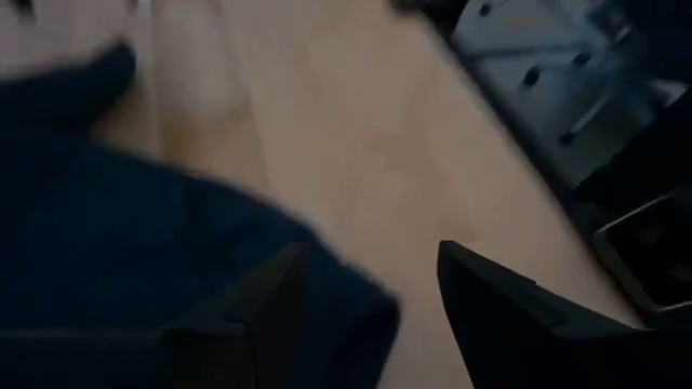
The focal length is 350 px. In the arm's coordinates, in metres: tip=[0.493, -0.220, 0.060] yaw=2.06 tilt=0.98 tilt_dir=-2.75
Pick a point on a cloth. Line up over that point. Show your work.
Cloth: pixel (357, 325)
Going straight down, the gripper lands at: (359, 305)
Offset right in the image ≈ -0.001 m
Offset up in the image ≈ -0.008 m
Image right, in the arm's axes = (cos(yaw), sin(yaw)) = (cos(2.06), sin(2.06)) = (-0.470, 0.883)
Image up, in the arm's axes = (-sin(yaw), cos(yaw)) = (-0.883, -0.470)
Move = offset right × image right + offset up × image up = -0.001 × (-0.470, 0.883) + (-0.008) × (-0.883, -0.470) = (0.008, 0.003) m
New position = tip + move = (0.493, -0.220) + (0.008, 0.003) = (0.501, -0.217) m
Distance to move = √(0.008² + 0.003²) = 0.009 m
Lined up to begin with (within 0.02 m)? 0.009 < 0.02, so yes
